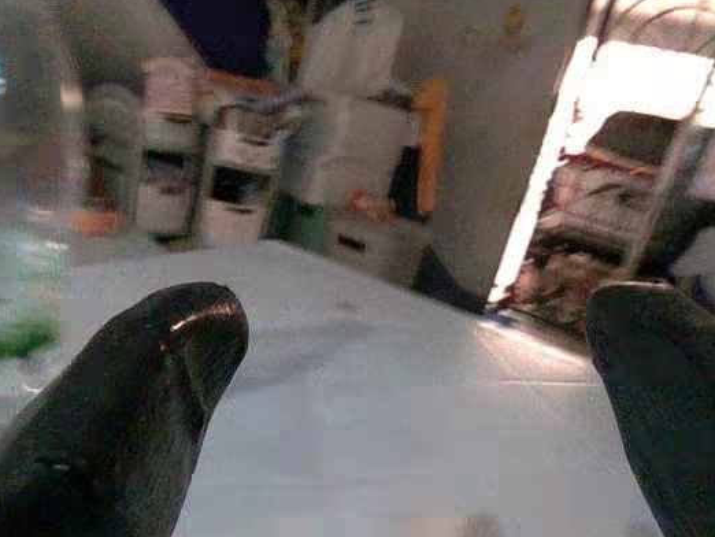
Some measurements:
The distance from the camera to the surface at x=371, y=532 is 10 inches.
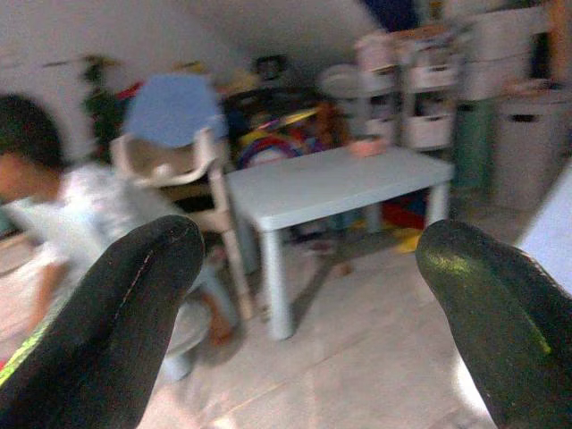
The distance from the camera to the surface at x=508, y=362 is 3 inches.
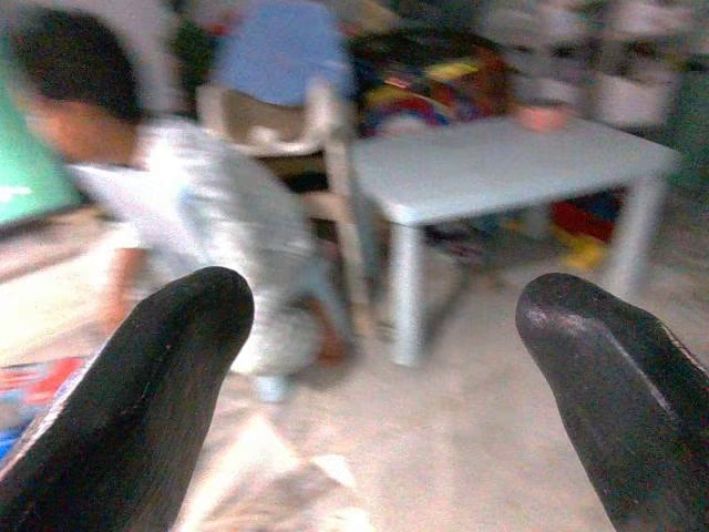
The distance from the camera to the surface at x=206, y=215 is 32 inches.
